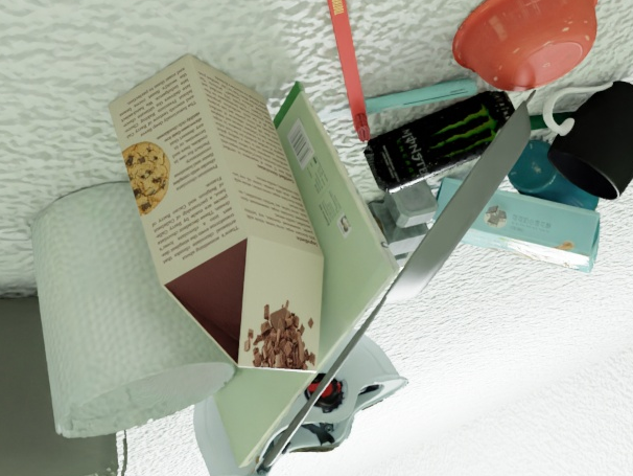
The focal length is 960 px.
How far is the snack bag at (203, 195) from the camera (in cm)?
64.4
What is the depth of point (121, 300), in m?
0.681
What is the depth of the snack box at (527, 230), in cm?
101.3
